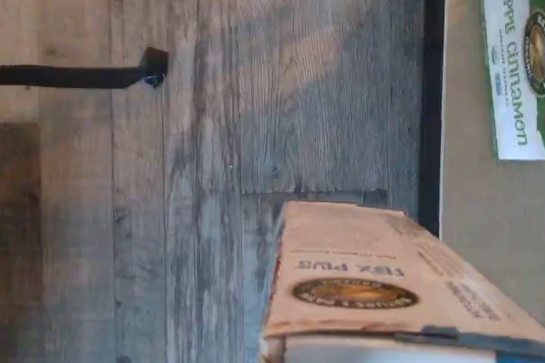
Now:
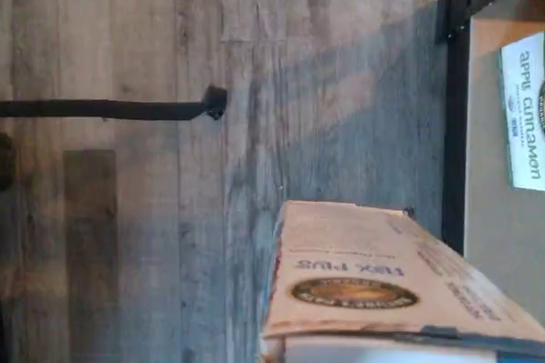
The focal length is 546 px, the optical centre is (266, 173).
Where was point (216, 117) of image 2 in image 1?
[155, 85]
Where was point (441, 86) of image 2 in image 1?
[419, 46]
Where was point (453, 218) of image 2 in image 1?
[430, 200]
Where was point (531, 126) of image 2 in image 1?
[517, 77]
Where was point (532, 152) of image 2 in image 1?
[518, 111]
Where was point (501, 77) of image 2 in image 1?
[484, 24]
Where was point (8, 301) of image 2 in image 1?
out of view
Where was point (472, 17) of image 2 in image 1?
out of view
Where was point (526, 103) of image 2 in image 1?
[510, 49]
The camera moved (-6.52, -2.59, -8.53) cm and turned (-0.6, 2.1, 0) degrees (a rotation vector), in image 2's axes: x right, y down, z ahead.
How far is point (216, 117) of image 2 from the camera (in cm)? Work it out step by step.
In image 1: (155, 85)
Lens distortion: small
Corrected for the turn = (155, 85) rotated by (0.6, -2.1, 0) degrees = (134, 78)
Parallax in x = 134 − 216 = -82 px
Pixels from centre = 134 − 266 = -132 px
Depth = (focal length × move right − pixels from centre × move ahead) / parallax = (546 × (-6.52) − (-132) × (-8.53)) / (-82) = (-3559.92 − 1125.96) / (-82) = -4685.88 / (-82) = 57.1 cm
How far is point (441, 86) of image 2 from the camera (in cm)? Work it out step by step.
In image 1: (419, 46)
Lens distortion: small
Corrected for the turn = (419, 46) rotated by (0.6, -2.1, 0) degrees = (398, 41)
Parallax in y = 41 − 86 = -45 px
Pixels from centre = 41 − 173 = -132 px
Depth = (focal length × move down − pixels from centre × move ahead) / parallax = (546 × (-2.59) − (-132) × (-8.53)) / (-45) = (-1414.14 − 1125.96) / (-45) = -2540.1 / (-45) = 56.4 cm
